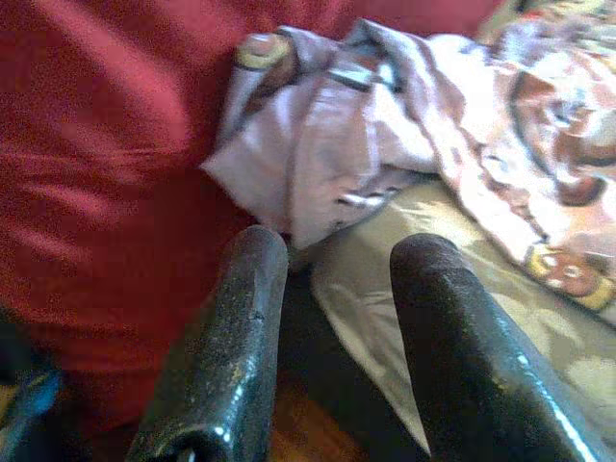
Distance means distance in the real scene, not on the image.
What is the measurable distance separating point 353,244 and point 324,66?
0.200 m

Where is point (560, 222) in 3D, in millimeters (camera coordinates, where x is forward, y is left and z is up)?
(378, -249, 8)

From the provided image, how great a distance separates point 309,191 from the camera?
1.291 ft

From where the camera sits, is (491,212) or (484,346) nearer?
(484,346)

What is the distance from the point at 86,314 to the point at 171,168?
20.1cm

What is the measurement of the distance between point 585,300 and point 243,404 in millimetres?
372

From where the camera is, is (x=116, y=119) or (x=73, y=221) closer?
(x=116, y=119)

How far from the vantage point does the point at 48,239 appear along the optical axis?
37.2 cm

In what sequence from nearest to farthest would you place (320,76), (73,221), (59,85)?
(59,85), (73,221), (320,76)

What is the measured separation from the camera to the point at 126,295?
46.1cm

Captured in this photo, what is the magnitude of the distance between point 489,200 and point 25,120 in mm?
413

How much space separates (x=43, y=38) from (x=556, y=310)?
0.447 meters

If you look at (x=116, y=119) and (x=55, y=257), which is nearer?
(x=116, y=119)

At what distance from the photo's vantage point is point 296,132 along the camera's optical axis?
39.3 cm

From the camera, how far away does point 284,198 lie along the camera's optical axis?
41.1cm

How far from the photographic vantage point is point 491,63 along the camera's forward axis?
0.487m

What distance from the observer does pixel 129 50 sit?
297 mm

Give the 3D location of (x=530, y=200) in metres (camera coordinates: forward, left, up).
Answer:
(0.396, -0.230, 0.031)

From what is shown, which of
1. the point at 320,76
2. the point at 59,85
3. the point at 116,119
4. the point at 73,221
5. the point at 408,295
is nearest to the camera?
the point at 408,295

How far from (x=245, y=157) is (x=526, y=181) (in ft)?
0.986

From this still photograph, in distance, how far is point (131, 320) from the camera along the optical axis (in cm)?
48.6

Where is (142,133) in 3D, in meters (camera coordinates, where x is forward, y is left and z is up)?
(0.356, 0.150, 0.089)

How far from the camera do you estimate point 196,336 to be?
6.3cm
